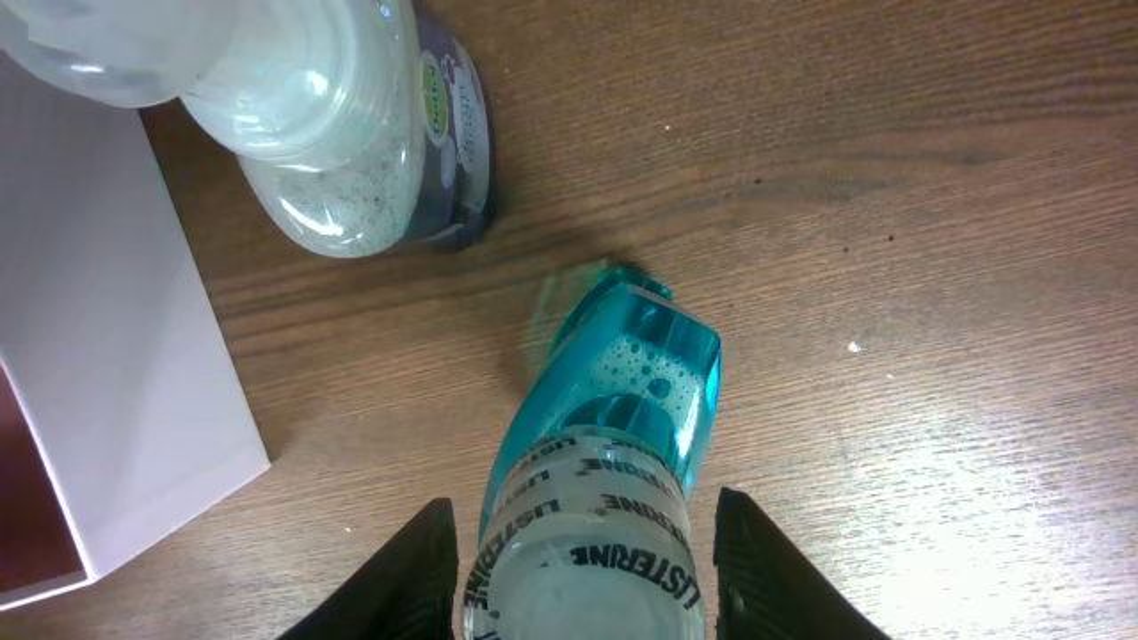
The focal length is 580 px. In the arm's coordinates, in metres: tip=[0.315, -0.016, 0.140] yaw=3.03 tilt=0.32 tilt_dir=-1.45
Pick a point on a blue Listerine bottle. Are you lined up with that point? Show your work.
Blue Listerine bottle: pixel (582, 575)
Going straight down, the gripper lands at: (562, 530)
Gap right in the picture ≈ 0.004 m
Gap up in the picture ≈ 0.008 m, after correcting for the viewing angle (in raw pixels, the point is below the landing spot)
Picture right, in the arm's axes = (cos(yaw), sin(yaw)) = (cos(3.03), sin(3.03)) = (-0.994, 0.111)
Picture up, in the arm's axes = (-sin(yaw), cos(yaw)) = (-0.111, -0.994)
Move = gap right * picture right + gap up * picture up = 0.004 * (-0.994, 0.111) + 0.008 * (-0.111, -0.994) = (-0.005, -0.008) m
New position = tip + move = (0.315, -0.016) + (-0.005, -0.008) = (0.310, -0.024) m
Length of the move = sqrt((-0.005)^2 + (-0.008)^2) = 0.009 m
Lined up (within 0.02 m)? 0.009 < 0.02, so yes
